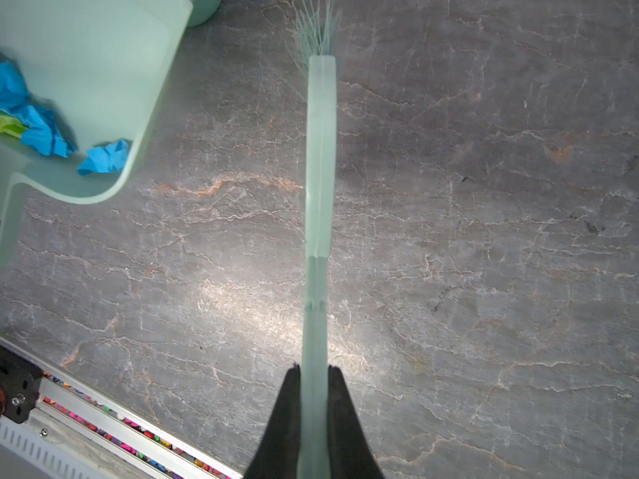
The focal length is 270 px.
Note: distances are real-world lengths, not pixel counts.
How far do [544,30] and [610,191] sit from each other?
0.452 ft

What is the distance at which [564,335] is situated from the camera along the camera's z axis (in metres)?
0.245

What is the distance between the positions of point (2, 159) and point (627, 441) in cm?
51.2

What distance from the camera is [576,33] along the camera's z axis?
224mm

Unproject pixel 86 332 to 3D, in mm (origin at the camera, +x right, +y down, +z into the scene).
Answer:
(-284, 105, 321)

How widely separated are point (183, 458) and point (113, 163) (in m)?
0.325

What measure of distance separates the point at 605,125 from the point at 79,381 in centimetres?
60.0

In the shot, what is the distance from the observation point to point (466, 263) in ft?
0.825

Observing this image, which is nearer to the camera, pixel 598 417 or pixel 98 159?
pixel 98 159

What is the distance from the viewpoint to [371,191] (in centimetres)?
25.8

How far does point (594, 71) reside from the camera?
0.737 ft

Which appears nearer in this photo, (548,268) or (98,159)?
(98,159)

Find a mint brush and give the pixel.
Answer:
(321,166)

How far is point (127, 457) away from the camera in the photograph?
32.9 centimetres

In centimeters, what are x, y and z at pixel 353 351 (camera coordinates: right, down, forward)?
(3.3, 10.4, 27.4)

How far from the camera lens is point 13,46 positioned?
6.21 inches

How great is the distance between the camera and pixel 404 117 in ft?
0.814

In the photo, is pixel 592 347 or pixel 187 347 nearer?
pixel 592 347
